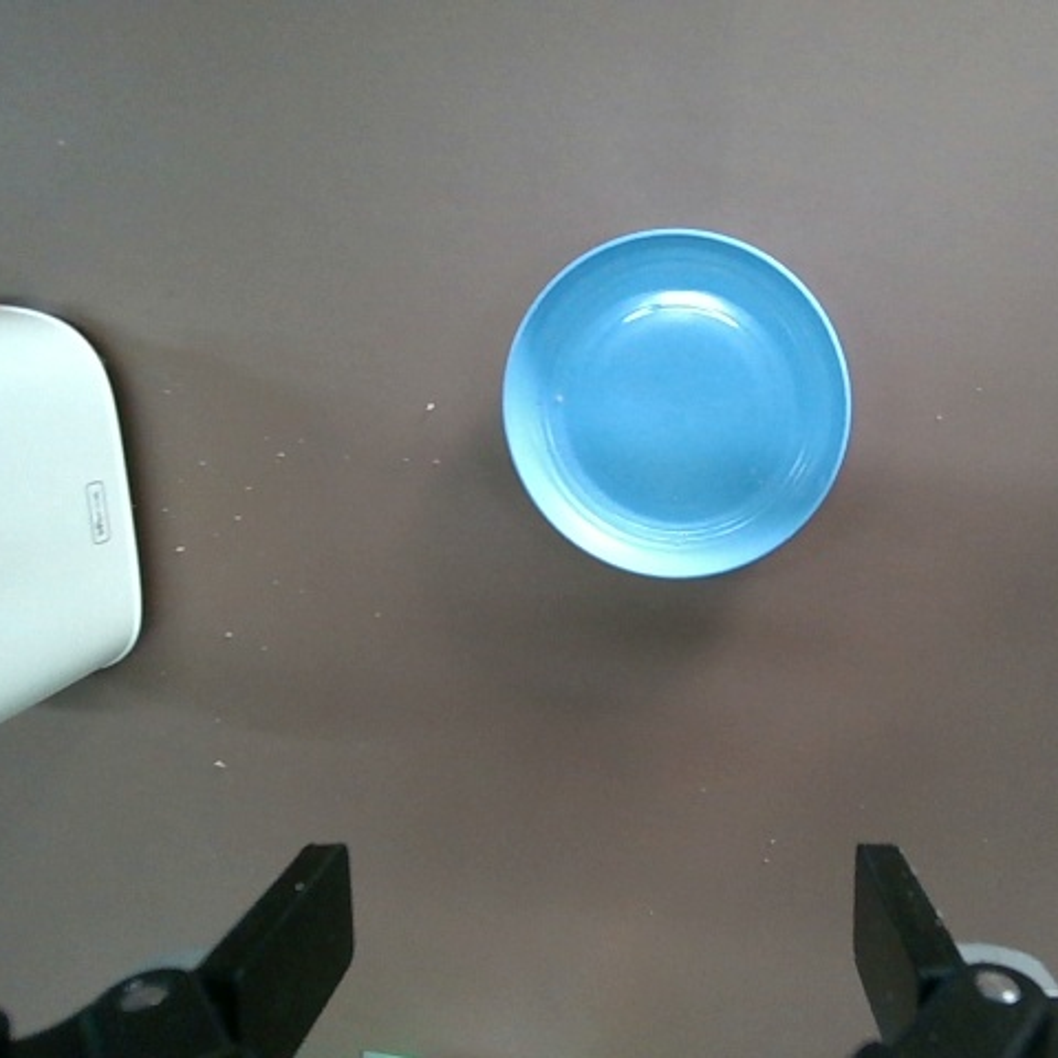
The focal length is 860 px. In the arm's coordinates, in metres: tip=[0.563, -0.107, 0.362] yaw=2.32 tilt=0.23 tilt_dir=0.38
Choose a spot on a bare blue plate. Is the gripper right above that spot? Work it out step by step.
Bare blue plate: pixel (677, 400)
Going straight down, the gripper lands at: (692, 462)
Error right in the picture ≈ -0.008 m
Error up in the picture ≈ 0.036 m
Picture right, in the arm's axes = (cos(yaw), sin(yaw)) = (cos(2.32), sin(2.32)) = (-0.681, 0.732)
Picture up, in the arm's axes = (-sin(yaw), cos(yaw)) = (-0.732, -0.681)
Move = error right × picture right + error up × picture up = -0.008 × (-0.681, 0.732) + 0.036 × (-0.732, -0.681) = (-0.021, -0.030) m
Target = tip + move = (0.563, -0.107) + (-0.021, -0.030) = (0.542, -0.137) m
Distance to move = √((-0.021)² + (-0.030)²) = 0.037 m
Lined up (within 0.02 m)? 0.037 ≥ 0.02, so no
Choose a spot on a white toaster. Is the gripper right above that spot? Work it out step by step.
White toaster: pixel (27, 519)
Going straight down, the gripper lands at: (692, 462)
Error right in the picture ≈ -0.353 m
Error up in the picture ≈ -0.010 m
Picture right, in the arm's axes = (cos(yaw), sin(yaw)) = (cos(2.32), sin(2.32)) = (-0.681, 0.732)
Picture up, in the arm's axes = (-sin(yaw), cos(yaw)) = (-0.732, -0.681)
Move = error right × picture right + error up × picture up = -0.353 × (-0.681, 0.732) + (-0.010) × (-0.732, -0.681) = (0.248, -0.252) m
Target = tip + move = (0.563, -0.107) + (0.248, -0.252) = (0.811, -0.359) m
Distance to move = √(0.248² + (-0.252)²) = 0.354 m
Lined up (within 0.02 m)? 0.354 ≥ 0.02, so no
